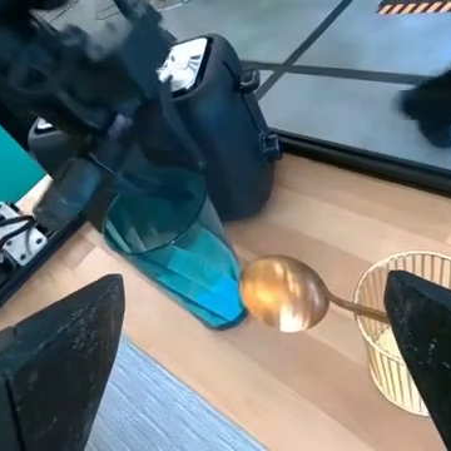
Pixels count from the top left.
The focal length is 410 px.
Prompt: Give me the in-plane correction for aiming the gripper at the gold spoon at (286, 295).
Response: Needs 29 mm right and 65 mm down to point at the gold spoon at (286, 295).

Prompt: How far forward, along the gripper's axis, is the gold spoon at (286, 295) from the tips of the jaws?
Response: 111 mm along the approach axis.

